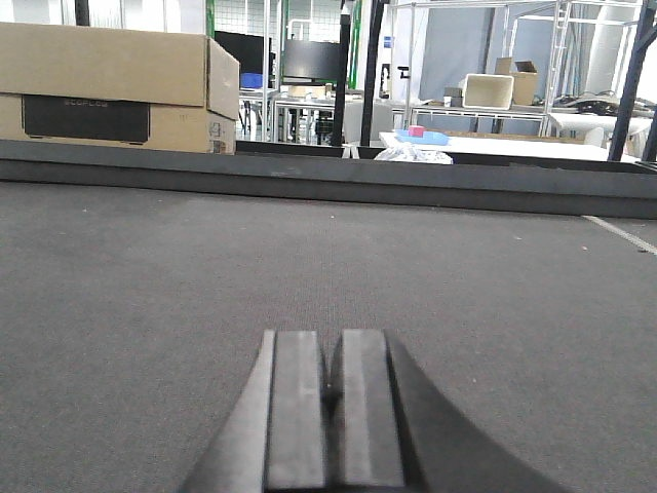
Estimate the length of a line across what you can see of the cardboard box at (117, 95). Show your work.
Actual span ≈ 20.8 cm
Edges: (114, 145), (122, 30)
Apparent span = sqrt((122 - 114)^2 + (145 - 30)^2) = 115 px
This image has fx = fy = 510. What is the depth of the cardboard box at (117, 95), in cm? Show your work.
Depth = focal length * actual span / apparent span = 510 * 20.8 / 115 = 92.2 cm
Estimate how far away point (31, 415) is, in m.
0.343
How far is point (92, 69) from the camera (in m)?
0.936
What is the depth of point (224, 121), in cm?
105.3
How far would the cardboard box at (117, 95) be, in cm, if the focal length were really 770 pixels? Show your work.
Depth = focal length * actual span / apparent span = 770 * 20.8 / 115 = 139.3 cm
